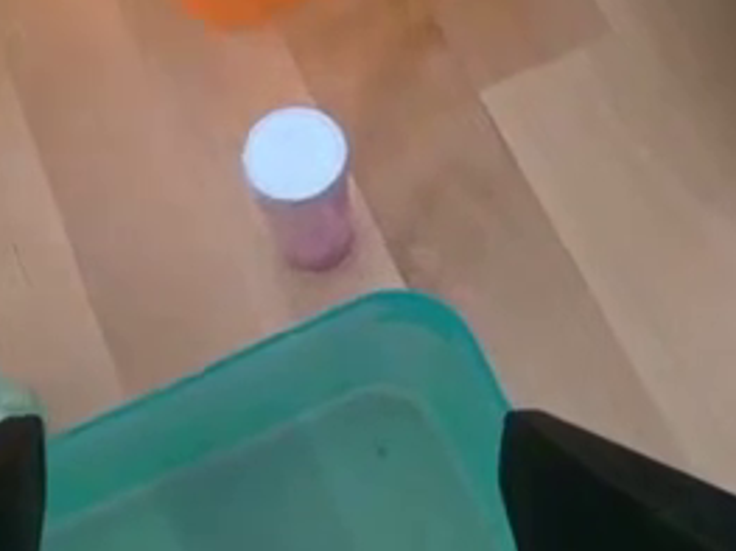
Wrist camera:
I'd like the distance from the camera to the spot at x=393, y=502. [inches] 10.4
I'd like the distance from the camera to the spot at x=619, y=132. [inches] 11.8
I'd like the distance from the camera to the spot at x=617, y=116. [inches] 11.9
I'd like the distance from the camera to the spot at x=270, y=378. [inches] 10.7
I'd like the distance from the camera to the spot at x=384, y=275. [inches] 11.3
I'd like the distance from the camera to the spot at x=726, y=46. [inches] 12.2
